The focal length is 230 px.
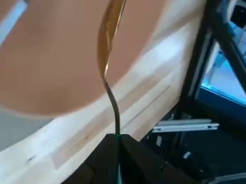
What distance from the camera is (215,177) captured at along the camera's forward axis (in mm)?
675

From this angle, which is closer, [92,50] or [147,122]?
[92,50]

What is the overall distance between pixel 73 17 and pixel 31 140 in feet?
0.436

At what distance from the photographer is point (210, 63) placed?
0.576m

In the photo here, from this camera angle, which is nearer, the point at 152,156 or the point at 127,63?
the point at 152,156

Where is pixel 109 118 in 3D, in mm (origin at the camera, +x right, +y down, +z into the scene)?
(-21, 40, 344)

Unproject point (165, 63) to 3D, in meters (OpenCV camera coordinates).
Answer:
(0.073, -0.050, 0.417)

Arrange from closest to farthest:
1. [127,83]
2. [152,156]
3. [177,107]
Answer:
[152,156]
[127,83]
[177,107]

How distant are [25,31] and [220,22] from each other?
387mm

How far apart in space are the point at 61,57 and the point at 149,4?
0.069 metres

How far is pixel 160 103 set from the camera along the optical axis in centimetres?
49.1

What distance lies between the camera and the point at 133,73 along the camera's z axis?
33.9cm

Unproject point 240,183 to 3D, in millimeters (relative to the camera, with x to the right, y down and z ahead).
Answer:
(338, 266, 683)

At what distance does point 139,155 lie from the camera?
0.267ft

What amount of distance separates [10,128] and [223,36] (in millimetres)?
405

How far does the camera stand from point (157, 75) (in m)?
0.410

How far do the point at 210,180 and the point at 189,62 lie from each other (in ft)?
1.213

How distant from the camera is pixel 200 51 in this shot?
491 millimetres

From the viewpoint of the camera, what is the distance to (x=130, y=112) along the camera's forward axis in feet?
1.293

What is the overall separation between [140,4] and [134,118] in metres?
0.280

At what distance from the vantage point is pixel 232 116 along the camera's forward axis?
21.37 inches

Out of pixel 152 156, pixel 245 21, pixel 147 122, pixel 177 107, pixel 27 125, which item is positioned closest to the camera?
pixel 152 156
